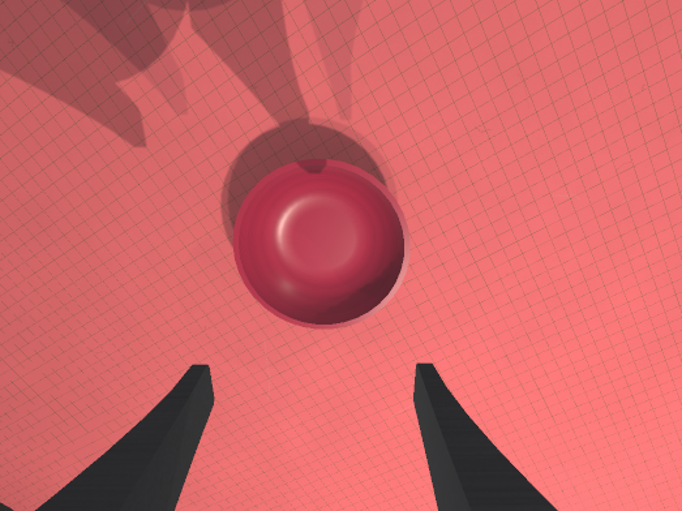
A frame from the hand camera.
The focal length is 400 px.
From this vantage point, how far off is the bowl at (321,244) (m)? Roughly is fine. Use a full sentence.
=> The scene depth at the bowl at (321,244) is 0.23 m.
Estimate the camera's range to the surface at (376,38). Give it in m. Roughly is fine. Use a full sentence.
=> The surface at (376,38) is at a depth of 0.20 m.
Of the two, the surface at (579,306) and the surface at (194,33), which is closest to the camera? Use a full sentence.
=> The nearer to the camera, of the surface at (579,306) and the surface at (194,33), is the surface at (194,33).
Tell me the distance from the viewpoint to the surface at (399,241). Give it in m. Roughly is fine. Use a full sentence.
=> Seen from the camera, the surface at (399,241) lies at a depth of 0.21 m.
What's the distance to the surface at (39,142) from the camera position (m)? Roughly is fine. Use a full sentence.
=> Along the camera's viewing axis, the surface at (39,142) is 0.23 m out.
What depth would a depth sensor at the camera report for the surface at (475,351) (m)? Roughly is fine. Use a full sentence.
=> In this image, the depth of the surface at (475,351) is roughly 0.25 m.
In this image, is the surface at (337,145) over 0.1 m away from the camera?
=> Yes
